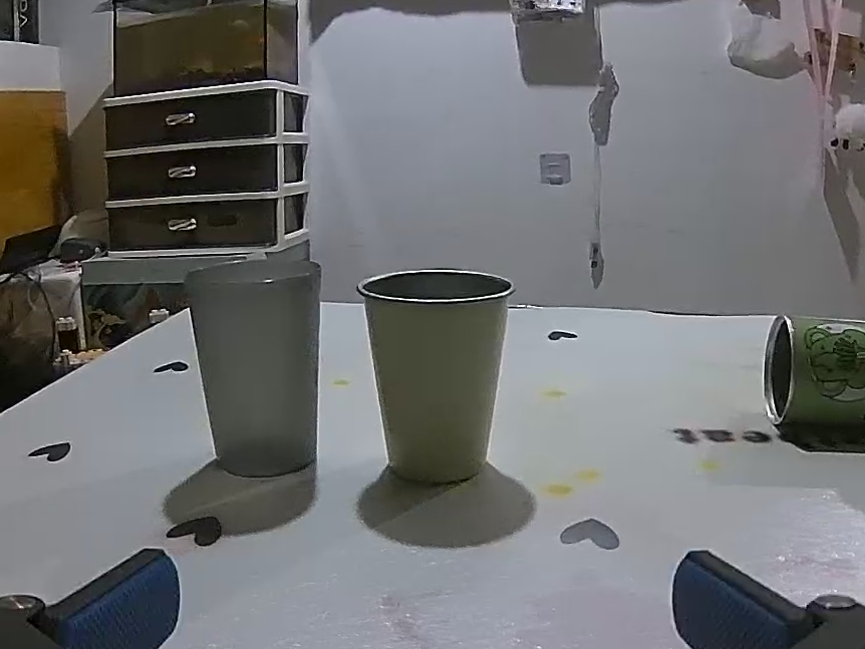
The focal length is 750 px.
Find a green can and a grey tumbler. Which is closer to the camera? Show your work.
Green can: at (826, 371), depth ≈ 42.9 cm
Grey tumbler: at (257, 313), depth ≈ 37.9 cm
Depths: 37.9 < 42.9
Closer: grey tumbler
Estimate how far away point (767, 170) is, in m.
1.247
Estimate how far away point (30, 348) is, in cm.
102.3
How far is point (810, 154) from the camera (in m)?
1.222
